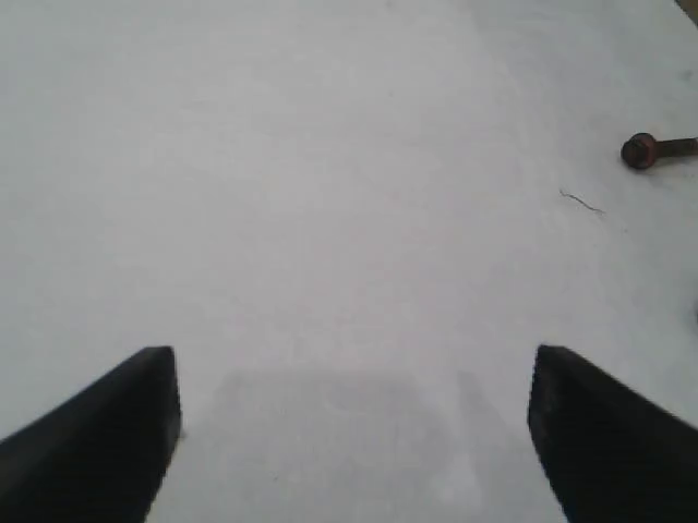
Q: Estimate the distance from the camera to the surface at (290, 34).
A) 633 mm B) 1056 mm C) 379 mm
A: C)
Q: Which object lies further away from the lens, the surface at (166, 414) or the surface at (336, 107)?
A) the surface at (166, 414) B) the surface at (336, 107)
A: B)
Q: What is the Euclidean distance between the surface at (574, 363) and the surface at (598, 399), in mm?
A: 13 mm.
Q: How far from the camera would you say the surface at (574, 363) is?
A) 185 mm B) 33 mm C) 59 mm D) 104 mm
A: D)
